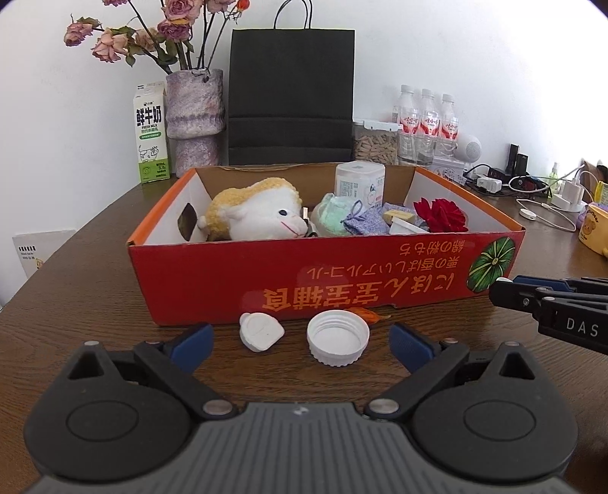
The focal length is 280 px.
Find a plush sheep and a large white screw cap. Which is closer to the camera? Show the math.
Plush sheep: at (262, 213), depth: about 22.0 cm
Large white screw cap: at (339, 342), depth: about 17.7 cm
Depths: 17.7 < 22.0
Closer to the camera: large white screw cap
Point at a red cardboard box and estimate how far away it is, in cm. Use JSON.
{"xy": [342, 280], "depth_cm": 19.0}
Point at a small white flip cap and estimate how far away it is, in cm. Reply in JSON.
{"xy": [260, 331], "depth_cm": 18.3}
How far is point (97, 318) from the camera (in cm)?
19.5
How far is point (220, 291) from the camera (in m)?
0.180
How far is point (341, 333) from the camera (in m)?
0.183
